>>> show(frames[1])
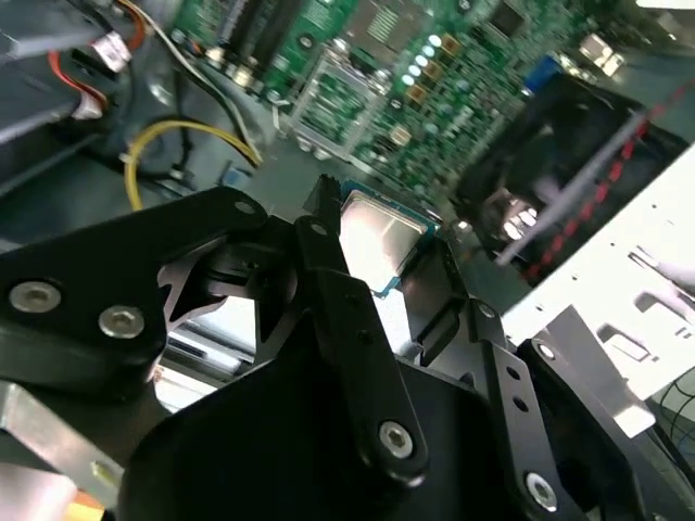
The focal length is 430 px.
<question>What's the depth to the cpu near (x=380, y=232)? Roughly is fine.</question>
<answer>about 15cm</answer>
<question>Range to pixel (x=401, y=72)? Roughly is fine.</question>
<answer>about 30cm</answer>
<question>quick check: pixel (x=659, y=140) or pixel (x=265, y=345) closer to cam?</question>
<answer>pixel (x=265, y=345)</answer>
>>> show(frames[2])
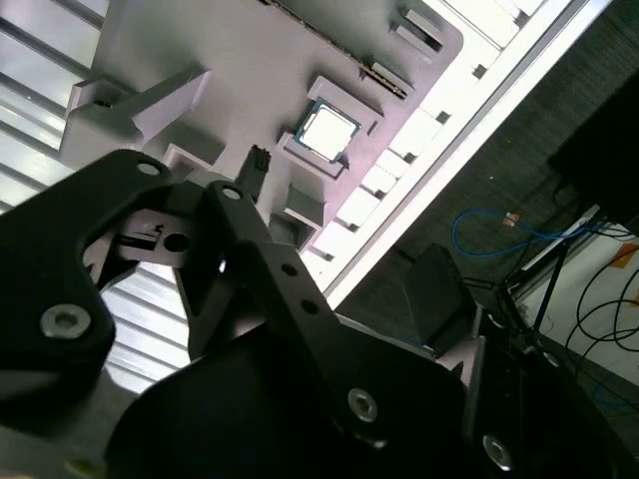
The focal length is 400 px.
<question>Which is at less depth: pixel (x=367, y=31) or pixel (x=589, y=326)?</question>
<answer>pixel (x=367, y=31)</answer>
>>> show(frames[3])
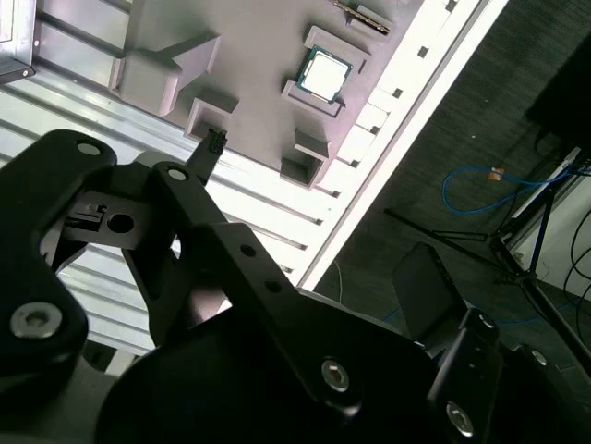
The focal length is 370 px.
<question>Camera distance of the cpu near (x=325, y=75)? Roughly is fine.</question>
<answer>about 32cm</answer>
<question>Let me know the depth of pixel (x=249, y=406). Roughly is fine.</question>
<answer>about 6cm</answer>
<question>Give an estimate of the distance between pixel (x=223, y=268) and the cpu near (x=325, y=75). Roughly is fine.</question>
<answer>about 27cm</answer>
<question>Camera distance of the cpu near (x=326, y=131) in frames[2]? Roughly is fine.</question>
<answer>about 29cm</answer>
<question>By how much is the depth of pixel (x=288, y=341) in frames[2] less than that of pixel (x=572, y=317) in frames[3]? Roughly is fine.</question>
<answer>140cm</answer>
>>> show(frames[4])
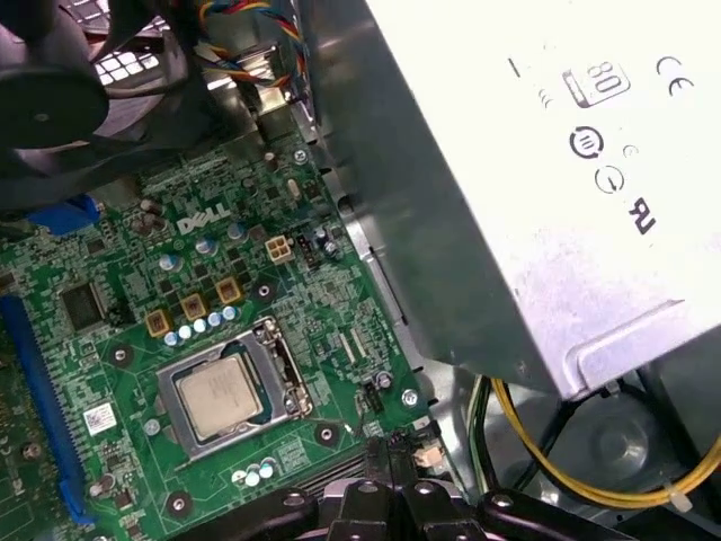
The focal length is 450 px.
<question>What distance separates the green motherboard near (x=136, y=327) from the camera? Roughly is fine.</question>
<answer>about 22cm</answer>
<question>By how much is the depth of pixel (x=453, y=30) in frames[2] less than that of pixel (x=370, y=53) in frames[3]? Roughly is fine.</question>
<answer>6cm</answer>
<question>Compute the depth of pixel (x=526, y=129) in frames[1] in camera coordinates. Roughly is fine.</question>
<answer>about 26cm</answer>
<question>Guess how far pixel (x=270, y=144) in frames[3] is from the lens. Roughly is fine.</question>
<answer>about 37cm</answer>
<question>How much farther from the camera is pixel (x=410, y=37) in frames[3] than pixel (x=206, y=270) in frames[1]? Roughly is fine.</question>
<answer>21cm</answer>
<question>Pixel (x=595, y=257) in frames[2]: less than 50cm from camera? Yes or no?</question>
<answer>no</answer>
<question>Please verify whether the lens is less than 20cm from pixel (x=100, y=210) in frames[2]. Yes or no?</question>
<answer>yes</answer>
